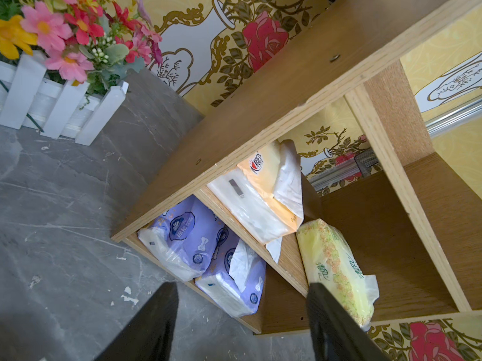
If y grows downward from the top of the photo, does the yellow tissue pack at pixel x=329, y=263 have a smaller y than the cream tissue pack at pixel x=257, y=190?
No

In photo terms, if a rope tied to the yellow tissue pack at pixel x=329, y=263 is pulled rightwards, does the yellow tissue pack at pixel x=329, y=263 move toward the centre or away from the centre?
Away from the centre

